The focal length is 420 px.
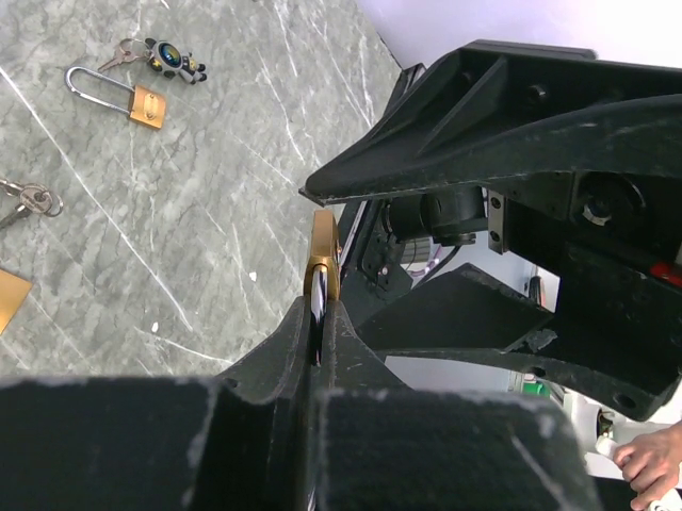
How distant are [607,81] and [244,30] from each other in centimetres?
41.5

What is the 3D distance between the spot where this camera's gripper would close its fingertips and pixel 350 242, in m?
0.39

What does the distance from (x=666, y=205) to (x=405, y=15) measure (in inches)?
23.68

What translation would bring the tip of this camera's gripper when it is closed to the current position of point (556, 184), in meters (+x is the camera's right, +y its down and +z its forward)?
(0.086, -0.045, 0.004)

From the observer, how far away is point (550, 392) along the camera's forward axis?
3.173 feet

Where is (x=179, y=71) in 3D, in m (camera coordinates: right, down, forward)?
(-0.142, -0.166, 0.367)

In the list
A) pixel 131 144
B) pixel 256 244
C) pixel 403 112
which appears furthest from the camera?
pixel 256 244

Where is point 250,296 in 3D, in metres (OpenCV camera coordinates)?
(-0.088, 0.038, 0.414)

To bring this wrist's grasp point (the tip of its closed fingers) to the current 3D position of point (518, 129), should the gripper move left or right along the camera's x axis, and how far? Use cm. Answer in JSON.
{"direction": "right", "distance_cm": 5.5}

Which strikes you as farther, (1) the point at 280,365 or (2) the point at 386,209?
(2) the point at 386,209

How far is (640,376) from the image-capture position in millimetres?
152

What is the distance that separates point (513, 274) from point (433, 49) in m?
0.48

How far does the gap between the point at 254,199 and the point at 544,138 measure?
348 mm

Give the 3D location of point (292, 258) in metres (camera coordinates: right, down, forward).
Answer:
(-0.051, 0.000, 0.456)

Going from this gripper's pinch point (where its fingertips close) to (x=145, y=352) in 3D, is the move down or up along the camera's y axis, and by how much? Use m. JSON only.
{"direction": "down", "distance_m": 0.059}

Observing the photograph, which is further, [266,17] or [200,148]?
[266,17]

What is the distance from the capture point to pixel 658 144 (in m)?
0.10

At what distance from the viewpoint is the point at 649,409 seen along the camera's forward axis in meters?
0.15

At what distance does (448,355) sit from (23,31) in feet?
1.18

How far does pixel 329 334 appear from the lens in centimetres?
10.5

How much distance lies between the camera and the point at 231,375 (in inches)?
3.13

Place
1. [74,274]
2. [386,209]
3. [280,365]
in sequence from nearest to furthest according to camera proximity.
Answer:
[280,365], [74,274], [386,209]

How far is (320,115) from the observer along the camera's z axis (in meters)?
0.51

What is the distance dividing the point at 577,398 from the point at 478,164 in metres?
1.09

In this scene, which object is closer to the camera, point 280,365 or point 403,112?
point 280,365

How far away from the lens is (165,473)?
3.0 cm

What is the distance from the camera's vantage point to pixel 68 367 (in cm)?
29.7
